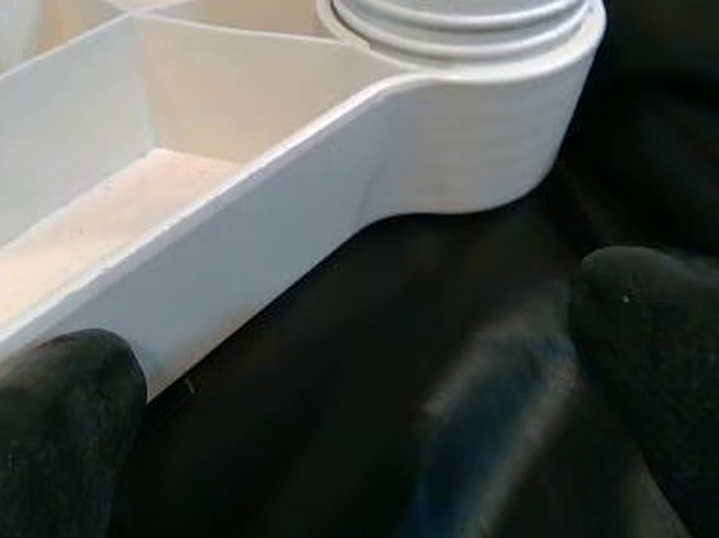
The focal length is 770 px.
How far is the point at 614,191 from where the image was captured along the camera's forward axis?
182 mm

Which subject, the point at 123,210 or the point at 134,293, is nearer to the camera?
the point at 134,293

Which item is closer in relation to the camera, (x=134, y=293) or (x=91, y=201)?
(x=134, y=293)

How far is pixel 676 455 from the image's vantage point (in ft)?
0.274

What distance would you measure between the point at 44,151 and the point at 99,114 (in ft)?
0.049

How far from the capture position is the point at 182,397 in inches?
5.20

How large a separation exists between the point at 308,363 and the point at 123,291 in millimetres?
47

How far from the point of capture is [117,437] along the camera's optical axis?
88 millimetres

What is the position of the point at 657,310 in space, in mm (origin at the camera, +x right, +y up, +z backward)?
(32, -4, -87)

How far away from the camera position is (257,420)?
0.131 m

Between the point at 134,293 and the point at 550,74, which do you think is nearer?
the point at 134,293

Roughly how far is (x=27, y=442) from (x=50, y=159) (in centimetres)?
9.7

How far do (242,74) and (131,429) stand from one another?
0.086 meters

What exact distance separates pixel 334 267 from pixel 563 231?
56 mm

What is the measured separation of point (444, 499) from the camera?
0.126 metres

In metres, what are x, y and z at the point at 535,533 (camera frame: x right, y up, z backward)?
(0.027, -0.041, -0.125)

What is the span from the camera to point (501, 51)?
14.1 centimetres

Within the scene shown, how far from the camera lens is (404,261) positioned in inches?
6.15

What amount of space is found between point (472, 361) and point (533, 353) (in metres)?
0.012

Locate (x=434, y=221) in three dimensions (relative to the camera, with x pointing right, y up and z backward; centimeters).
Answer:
(1.6, 1.0, -16.5)

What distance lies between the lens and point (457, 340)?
0.148 metres
